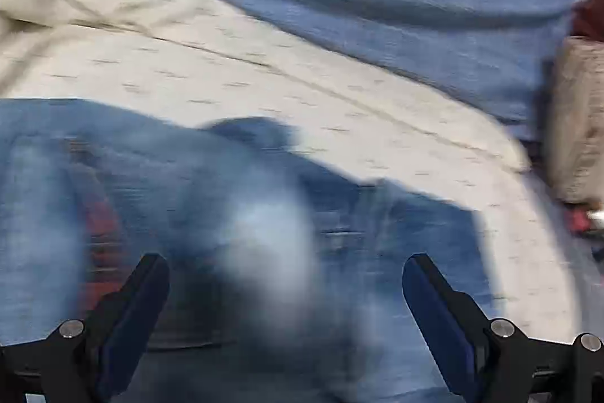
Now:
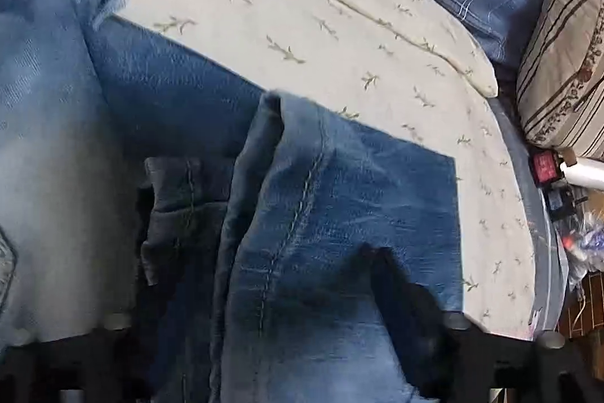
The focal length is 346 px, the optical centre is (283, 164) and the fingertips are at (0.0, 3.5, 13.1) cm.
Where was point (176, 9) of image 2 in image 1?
[311, 143]
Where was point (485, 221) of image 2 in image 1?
[520, 262]
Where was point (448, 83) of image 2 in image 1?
[483, 168]
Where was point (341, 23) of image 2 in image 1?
[406, 140]
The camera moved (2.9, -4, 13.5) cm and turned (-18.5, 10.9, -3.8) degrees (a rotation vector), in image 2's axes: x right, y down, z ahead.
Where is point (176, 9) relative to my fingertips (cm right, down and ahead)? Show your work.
Same point in image 1: (311, 143)
Lens distortion: too large to triangulate
Depth by eye ≈ 16.7 cm
Right of the camera ≈ -5.8 cm
Down from the camera ≈ -8.3 cm
Offset = (right, down, depth) - fingertips = (-5.8, -8.3, 16.7) - (0.0, 3.5, 13.1) = (-5.8, -11.8, 3.6) cm
If I closed now, would that point be between the fingertips? no
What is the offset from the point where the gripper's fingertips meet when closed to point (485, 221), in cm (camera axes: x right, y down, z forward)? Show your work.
Same point in image 1: (520, 262)
Lens distortion: too large to triangulate
Depth by eye ≈ 26.7 cm
Right of the camera ≈ 18.0 cm
Down from the camera ≈ 5.1 cm
Offset = (right, down, depth) - fingertips = (18.0, 5.1, 26.7) - (0.0, 3.5, 13.1) = (18.0, 1.6, 13.6) cm
If I closed now, would that point be between the fingertips? no
